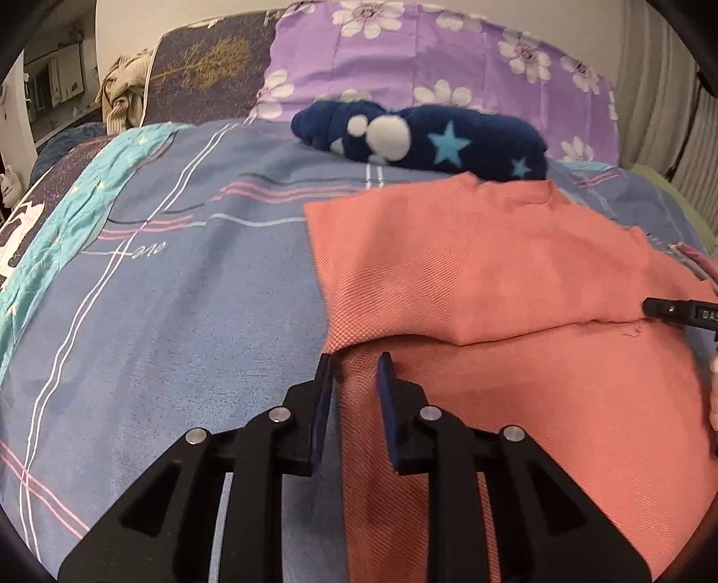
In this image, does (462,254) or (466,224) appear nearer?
(462,254)

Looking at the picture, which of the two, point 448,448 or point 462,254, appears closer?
point 448,448

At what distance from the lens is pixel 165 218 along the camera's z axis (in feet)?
0.913

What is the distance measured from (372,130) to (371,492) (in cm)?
36.9

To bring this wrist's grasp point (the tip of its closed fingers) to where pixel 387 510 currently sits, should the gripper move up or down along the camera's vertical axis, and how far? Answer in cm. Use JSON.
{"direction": "down", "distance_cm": 5.4}

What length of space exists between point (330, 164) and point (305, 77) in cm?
62.5

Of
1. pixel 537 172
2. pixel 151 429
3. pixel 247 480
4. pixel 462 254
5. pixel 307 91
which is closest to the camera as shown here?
pixel 247 480

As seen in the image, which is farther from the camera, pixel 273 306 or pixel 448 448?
pixel 273 306

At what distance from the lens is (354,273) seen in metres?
0.155

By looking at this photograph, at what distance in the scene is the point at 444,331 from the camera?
0.464 feet

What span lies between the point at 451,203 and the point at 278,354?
0.604ft

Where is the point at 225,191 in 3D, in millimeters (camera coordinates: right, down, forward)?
(-134, -102, 247)

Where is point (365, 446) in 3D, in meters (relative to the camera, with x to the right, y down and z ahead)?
(0.004, 0.065, 0.104)

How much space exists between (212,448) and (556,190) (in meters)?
0.385

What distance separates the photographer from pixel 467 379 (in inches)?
4.97

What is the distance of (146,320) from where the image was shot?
157 mm

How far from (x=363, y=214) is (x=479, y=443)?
169 mm

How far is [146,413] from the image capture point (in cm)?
11.2

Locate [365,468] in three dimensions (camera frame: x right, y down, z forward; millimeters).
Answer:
(4, 73, 98)

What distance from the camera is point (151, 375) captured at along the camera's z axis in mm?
128

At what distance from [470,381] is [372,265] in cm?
8.5

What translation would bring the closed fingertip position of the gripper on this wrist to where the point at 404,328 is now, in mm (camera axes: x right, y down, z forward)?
(24, -16, 5)

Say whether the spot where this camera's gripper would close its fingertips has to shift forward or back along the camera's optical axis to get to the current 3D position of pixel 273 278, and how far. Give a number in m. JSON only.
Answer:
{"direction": "forward", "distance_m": 0.050}

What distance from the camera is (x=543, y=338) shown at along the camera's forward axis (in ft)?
0.467

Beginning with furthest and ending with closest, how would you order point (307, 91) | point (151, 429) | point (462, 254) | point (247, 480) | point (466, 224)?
point (307, 91)
point (466, 224)
point (462, 254)
point (151, 429)
point (247, 480)

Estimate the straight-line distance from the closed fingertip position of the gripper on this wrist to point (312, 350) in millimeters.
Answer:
28

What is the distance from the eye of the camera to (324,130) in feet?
1.132
